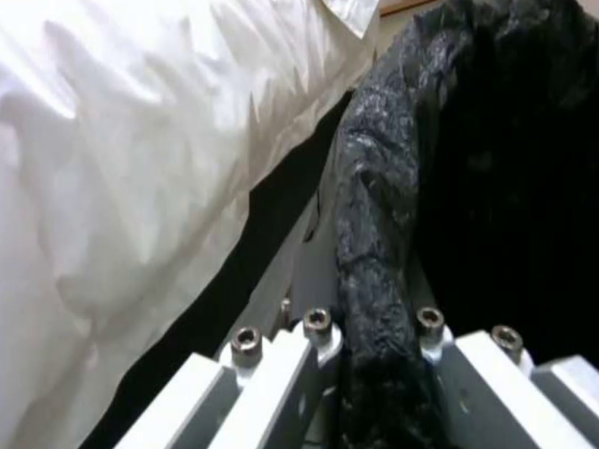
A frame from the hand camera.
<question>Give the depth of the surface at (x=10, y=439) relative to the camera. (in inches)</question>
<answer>8.4</answer>
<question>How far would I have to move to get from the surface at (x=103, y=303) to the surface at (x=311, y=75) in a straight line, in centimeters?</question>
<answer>48.7</answer>
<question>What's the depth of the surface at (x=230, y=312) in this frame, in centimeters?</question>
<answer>48.1</answer>
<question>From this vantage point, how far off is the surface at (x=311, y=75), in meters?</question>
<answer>0.655</answer>
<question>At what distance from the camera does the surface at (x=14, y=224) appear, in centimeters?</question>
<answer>22.1</answer>
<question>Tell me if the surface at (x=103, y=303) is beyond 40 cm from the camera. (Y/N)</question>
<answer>N.</answer>
